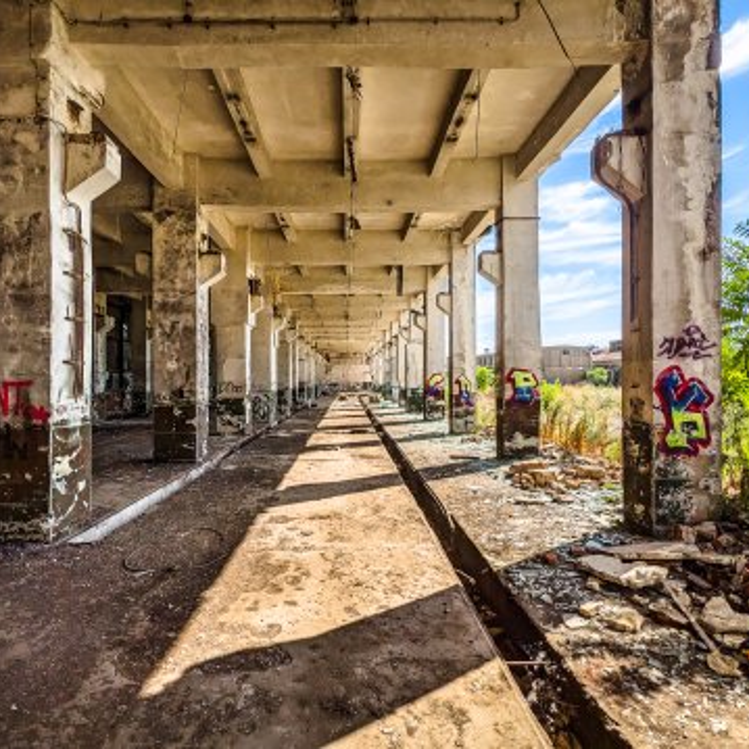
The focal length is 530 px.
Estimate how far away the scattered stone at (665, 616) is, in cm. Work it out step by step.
Opposite edges: (648, 607), (687, 621)
Real span: about 23.0 cm
Span in the image = sqrt((687 - 648)^2 + (621 - 607)^2) = 41 px
Depth = focal length * real span / span in the image = 530 * 23.0 / 41 = 297.3 cm
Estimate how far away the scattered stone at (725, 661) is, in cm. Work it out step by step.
Opposite edges: (705, 657), (741, 671)
Real span: about 17.5 cm
Span in the image = sqrt((741 - 705)^2 + (671 - 657)^2) = 39 px
Depth = focal length * real span / span in the image = 530 * 17.5 / 39 = 237.8 cm
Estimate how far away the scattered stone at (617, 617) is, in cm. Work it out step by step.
Opposite edges: (597, 616), (644, 622)
Real span: about 25.7 cm
Span in the image = sqrt((644 - 597)^2 + (622 - 616)^2) = 47 px
Depth = focal length * real span / span in the image = 530 * 25.7 / 47 = 289.8 cm
